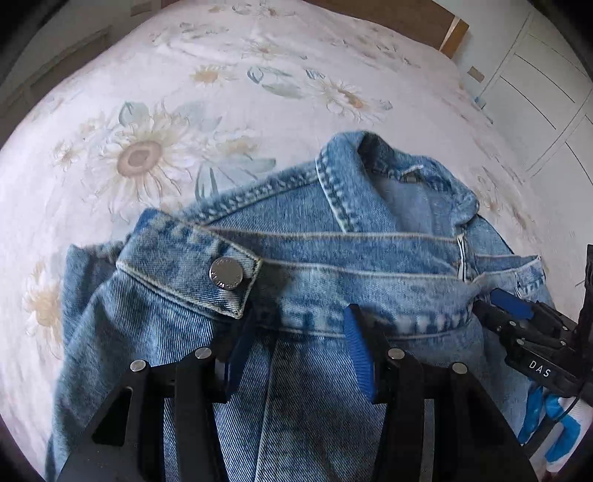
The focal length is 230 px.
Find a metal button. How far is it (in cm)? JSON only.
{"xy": [225, 270], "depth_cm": 9.8}
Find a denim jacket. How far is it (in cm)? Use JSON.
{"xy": [371, 225], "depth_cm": 14.3}
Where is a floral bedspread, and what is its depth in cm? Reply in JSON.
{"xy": [213, 98], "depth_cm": 22.9}
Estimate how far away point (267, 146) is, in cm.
20.0
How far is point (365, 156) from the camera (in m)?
0.176
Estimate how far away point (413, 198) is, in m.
0.189
